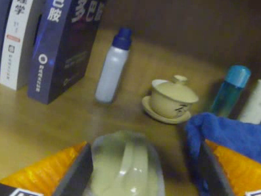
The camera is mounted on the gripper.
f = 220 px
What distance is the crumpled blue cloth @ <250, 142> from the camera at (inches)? 8.5 in
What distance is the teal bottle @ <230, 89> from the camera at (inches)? 13.0 in
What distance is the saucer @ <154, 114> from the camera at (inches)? 12.9 in
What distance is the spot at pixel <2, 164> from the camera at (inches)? 6.4 in
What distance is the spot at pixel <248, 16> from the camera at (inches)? 13.8 in
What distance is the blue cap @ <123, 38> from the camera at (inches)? 12.1 in
